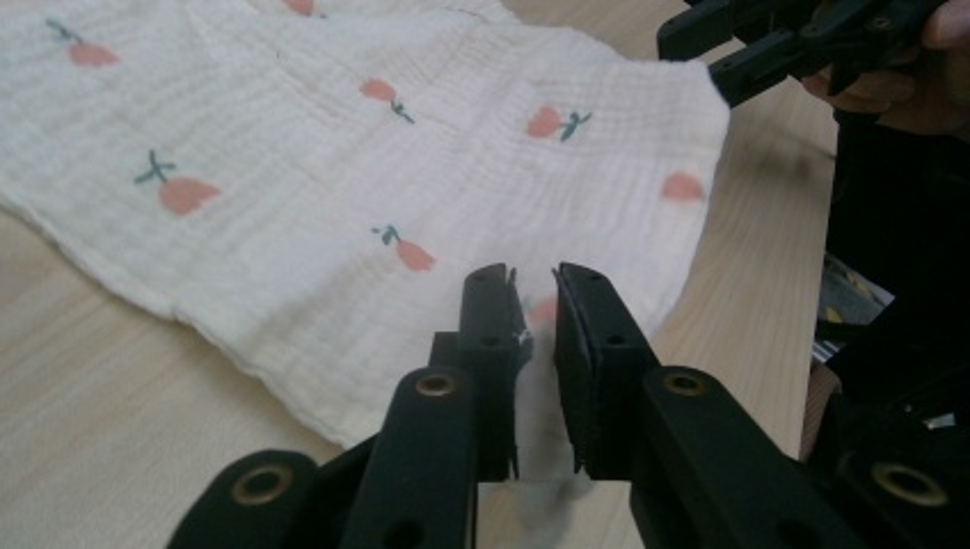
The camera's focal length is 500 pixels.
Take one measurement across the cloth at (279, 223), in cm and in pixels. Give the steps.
True size: about 21.3 cm
Opposite edges: (33, 223), (703, 223)
Apparent size = 703 - 33 = 670 px
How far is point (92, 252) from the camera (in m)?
0.148
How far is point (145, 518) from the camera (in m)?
0.119
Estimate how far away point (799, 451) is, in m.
0.203
